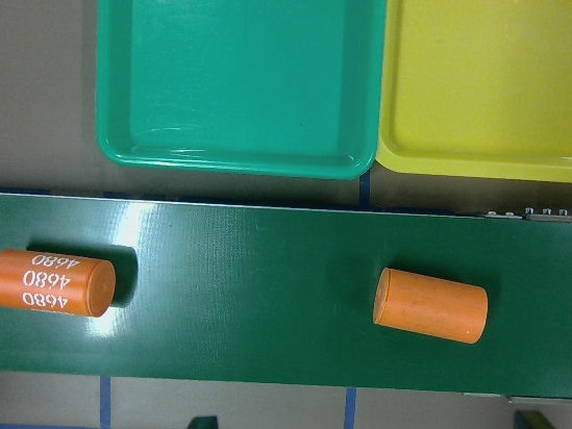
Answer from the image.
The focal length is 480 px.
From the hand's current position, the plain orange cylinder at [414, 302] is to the right.
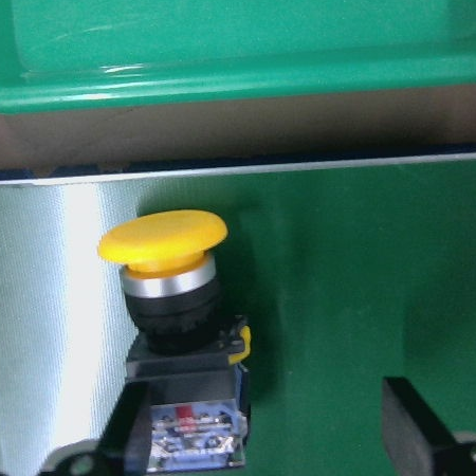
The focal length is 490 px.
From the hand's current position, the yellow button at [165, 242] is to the left.
